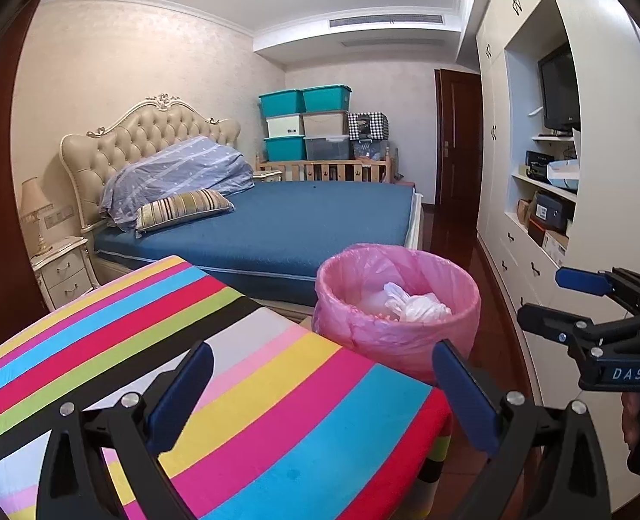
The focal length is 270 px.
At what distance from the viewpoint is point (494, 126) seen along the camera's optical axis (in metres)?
1.635

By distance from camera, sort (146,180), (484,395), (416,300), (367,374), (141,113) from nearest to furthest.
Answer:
(484,395)
(367,374)
(416,300)
(146,180)
(141,113)

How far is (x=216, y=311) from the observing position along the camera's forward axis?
0.333 metres

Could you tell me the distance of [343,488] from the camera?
0.432ft

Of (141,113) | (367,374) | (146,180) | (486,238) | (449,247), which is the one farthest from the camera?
(449,247)

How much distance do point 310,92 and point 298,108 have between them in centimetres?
26.6

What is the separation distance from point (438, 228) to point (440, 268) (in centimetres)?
273.9

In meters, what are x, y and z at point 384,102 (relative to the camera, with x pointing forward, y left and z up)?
(3.235, -0.914, 2.266)

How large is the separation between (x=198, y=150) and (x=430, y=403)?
2.101 metres

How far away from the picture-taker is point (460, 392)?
7.8cm

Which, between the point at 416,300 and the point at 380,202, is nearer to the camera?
the point at 416,300

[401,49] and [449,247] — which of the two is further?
[401,49]

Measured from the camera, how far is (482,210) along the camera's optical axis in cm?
221.9

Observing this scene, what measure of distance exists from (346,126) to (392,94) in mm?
1079

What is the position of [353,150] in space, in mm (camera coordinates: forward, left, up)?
(3000, -398, 1321)

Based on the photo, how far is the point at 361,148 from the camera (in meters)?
2.919

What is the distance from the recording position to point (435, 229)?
2824 mm

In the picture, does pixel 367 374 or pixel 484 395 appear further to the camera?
pixel 367 374

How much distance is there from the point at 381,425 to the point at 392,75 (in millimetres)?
4062

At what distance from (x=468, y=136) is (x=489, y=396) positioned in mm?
3733

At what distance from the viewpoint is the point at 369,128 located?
2748 millimetres

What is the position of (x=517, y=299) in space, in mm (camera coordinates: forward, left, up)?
(1167, -1101, -211)

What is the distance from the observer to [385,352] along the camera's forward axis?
27.2 cm
